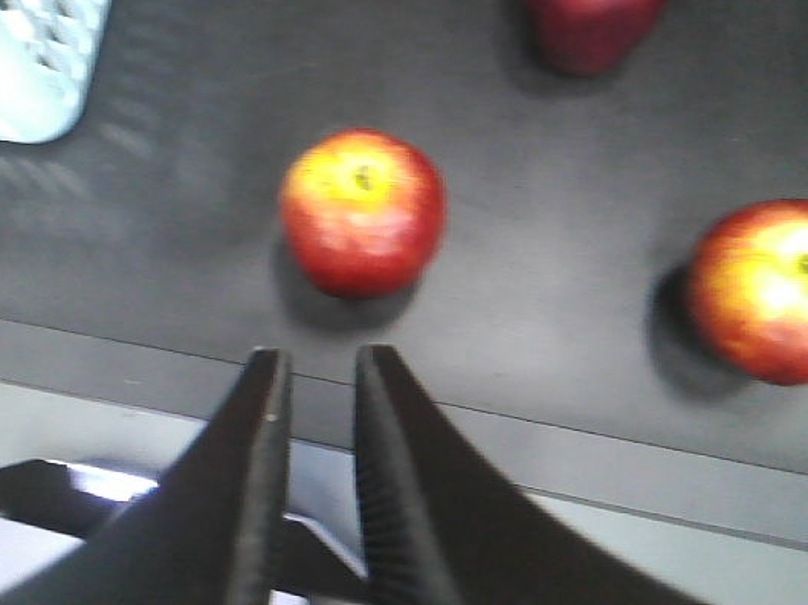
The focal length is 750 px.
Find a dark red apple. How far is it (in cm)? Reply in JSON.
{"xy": [749, 272], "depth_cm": 31.2}
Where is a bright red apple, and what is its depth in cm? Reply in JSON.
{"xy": [361, 200], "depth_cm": 32.9}
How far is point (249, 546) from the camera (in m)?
0.07
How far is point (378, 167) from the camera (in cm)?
33.5
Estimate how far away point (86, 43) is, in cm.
43.1
